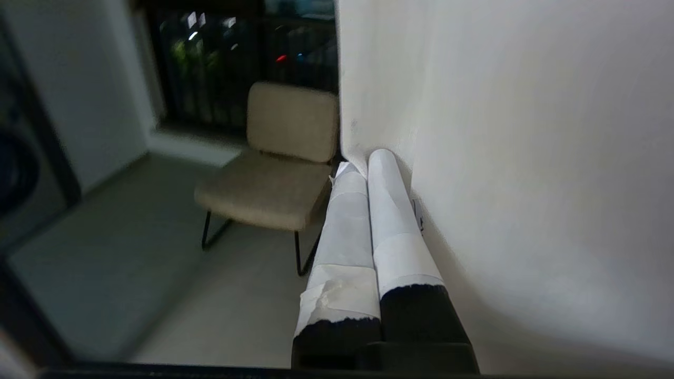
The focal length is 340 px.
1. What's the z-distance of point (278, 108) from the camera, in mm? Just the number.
1942
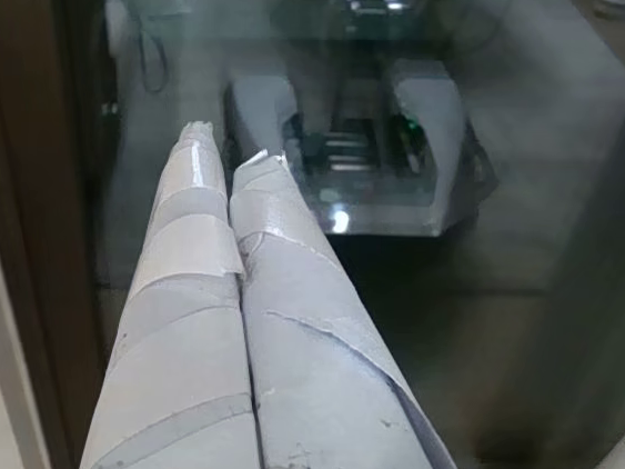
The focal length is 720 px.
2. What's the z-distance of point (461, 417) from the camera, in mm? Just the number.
1185
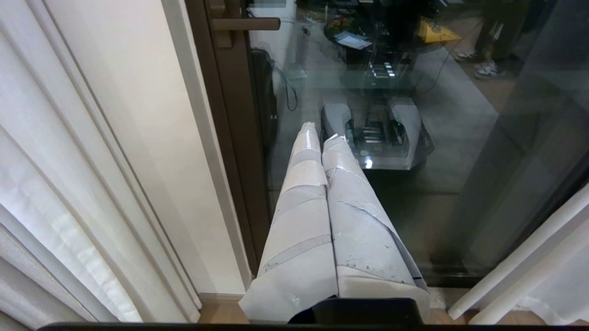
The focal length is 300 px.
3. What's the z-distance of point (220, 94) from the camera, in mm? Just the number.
673
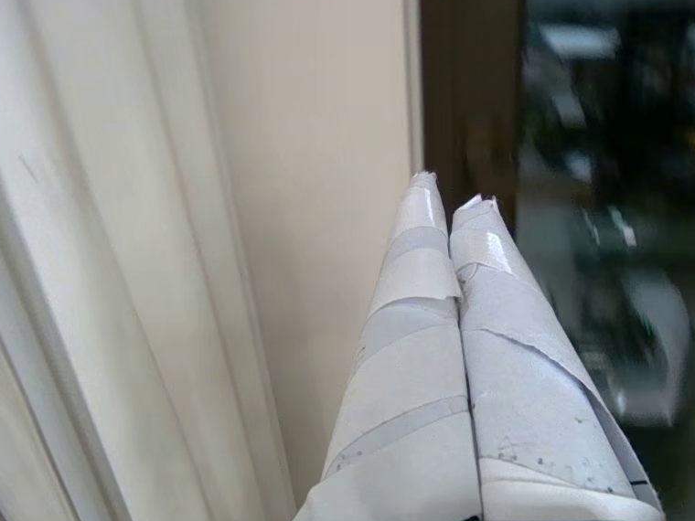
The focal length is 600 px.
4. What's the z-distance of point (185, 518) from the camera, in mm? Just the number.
650
